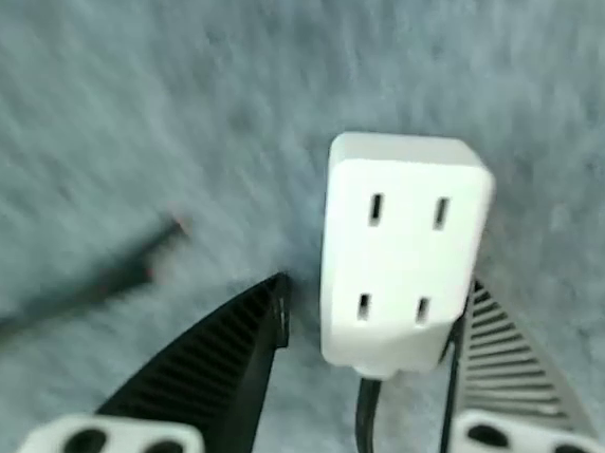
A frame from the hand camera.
What distance separates point (x=499, y=154) from the camera? 104mm
What distance separates point (x=513, y=151) from the camera? 104mm
What distance separates point (x=225, y=183) from the camera? 107mm
What distance separates point (x=488, y=376) from the camera? 87mm
What distance separates point (x=213, y=208) from the camera? 110mm
What distance separates point (x=253, y=23) from the camera? 91mm
How far away does point (x=434, y=127) sit from the point where this was shot? 101mm
